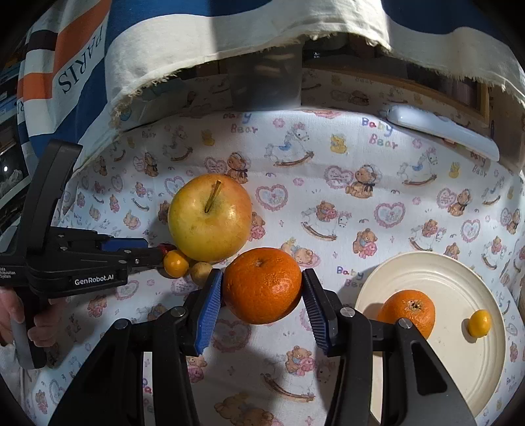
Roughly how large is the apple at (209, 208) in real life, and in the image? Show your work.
Actual span ≈ 8.3 cm
Edges: (208, 261), (211, 174)
Span in pixels = sqrt((211 - 208)^2 + (261 - 174)^2) = 87 px
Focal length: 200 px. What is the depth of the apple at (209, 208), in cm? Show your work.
Distance = focal length * actual span / span in pixels = 200 * 8.3 / 87 = 19.1 cm
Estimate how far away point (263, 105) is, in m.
0.172
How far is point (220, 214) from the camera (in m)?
0.173
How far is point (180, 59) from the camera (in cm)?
8.8
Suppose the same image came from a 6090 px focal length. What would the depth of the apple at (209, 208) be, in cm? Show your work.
Distance = focal length * actual span / span in pixels = 6090 * 8.3 / 87 = 581.0 cm
